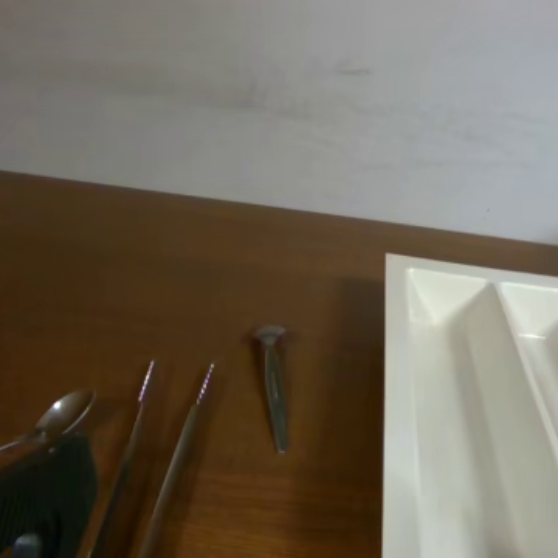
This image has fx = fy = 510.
Relative to the end effector, the spoon seen at column 64, row 416 falls on the left.
In the gripper's forward direction, the gap from the tips to the spoon seen at column 64, row 416 measures 165 millimetres.
